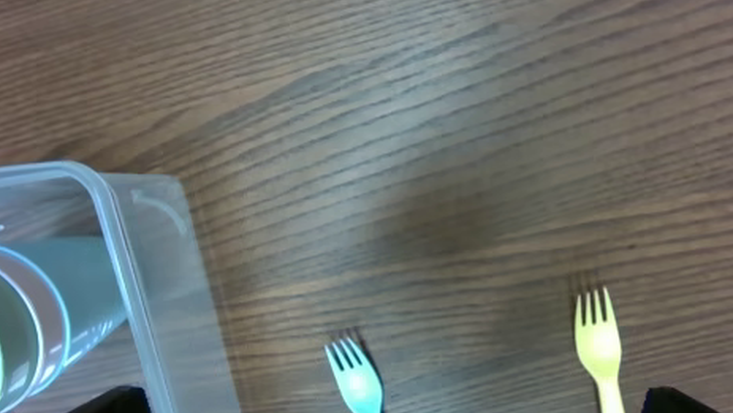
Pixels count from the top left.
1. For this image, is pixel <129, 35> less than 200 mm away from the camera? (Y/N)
N
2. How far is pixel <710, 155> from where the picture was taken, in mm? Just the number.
281
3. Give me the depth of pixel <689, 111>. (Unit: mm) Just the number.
280
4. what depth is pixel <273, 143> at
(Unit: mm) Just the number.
309
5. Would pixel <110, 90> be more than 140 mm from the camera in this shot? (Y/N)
Y
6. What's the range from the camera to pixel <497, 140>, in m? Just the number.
0.294
